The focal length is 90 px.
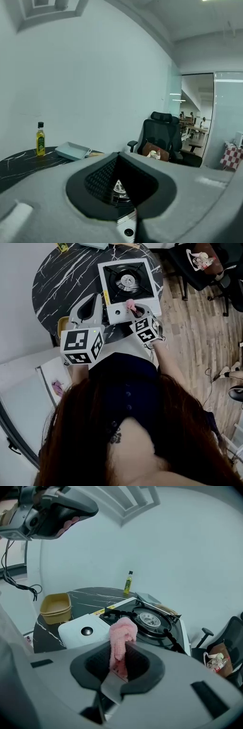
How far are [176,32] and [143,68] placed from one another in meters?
2.352

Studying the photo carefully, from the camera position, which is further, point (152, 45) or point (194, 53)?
point (194, 53)

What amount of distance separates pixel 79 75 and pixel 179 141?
1.910 m

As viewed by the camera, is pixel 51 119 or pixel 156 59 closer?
pixel 51 119

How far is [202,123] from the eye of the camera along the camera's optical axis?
165.50 inches

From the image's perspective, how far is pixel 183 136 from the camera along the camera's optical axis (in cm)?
418.3

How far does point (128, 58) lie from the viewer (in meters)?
1.055

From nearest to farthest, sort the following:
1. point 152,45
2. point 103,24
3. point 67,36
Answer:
point 67,36 → point 103,24 → point 152,45

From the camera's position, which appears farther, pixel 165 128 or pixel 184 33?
pixel 184 33

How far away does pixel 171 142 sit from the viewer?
1.326 metres

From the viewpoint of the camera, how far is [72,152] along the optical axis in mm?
607

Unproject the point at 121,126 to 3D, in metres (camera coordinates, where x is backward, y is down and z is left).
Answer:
(-1.233, 0.066, 0.000)

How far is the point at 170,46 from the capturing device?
6.713 ft

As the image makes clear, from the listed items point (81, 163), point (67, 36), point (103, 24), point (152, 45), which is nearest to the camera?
point (81, 163)

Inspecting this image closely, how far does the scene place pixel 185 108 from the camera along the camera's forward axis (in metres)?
4.586

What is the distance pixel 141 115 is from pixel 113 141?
605mm

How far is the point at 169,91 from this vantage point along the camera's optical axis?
1928 mm

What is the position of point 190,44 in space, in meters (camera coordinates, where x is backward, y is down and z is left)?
(-1.852, -2.345, -2.227)

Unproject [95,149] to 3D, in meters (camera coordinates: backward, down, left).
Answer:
(-1.064, 0.336, 0.306)

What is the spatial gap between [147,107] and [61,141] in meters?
1.320

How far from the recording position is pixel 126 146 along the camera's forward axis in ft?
4.567

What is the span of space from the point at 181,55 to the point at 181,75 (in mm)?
682

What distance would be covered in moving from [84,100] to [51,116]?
1.130 feet
